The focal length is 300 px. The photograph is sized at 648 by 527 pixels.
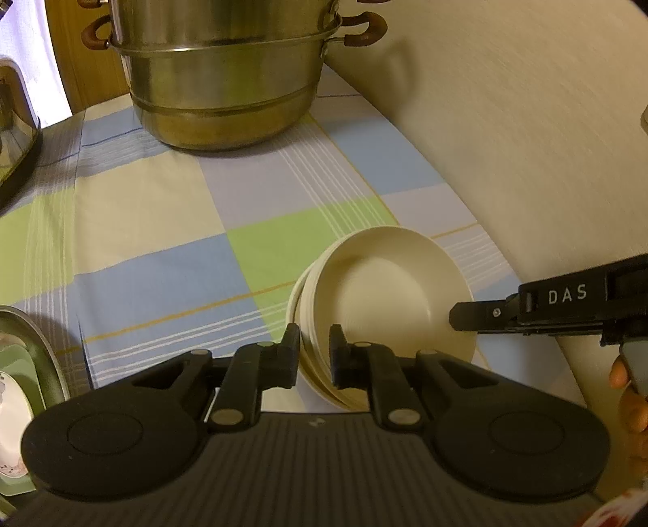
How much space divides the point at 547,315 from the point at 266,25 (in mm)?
297

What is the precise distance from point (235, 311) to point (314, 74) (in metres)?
0.274

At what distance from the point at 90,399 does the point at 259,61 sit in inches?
11.44

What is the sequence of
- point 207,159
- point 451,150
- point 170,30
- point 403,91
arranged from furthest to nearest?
point 403,91 → point 451,150 → point 207,159 → point 170,30

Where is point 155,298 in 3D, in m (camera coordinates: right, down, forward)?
(-0.140, 0.036, 0.237)

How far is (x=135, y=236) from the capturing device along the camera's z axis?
263 mm

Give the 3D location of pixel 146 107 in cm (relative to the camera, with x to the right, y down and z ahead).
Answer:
(-18.9, -16.7, 26.8)

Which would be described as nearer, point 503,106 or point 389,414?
point 389,414

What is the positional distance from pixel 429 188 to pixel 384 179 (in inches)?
2.44

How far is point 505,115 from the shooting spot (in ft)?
0.876

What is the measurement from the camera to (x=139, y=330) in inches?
8.64

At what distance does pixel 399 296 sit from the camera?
202 mm

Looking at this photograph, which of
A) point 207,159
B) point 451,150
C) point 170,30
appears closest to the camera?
point 170,30

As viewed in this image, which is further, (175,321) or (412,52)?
(412,52)

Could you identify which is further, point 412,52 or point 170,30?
point 412,52

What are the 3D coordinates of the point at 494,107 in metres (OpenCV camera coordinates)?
(0.208, -0.174, 0.276)

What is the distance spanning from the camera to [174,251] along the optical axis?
0.263m

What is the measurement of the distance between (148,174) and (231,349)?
227 millimetres

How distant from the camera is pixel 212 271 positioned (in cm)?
25.9

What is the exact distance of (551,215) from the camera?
25.6 cm

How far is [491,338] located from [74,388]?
398mm

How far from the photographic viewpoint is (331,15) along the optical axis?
246 mm

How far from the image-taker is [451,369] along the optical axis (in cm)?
8.4
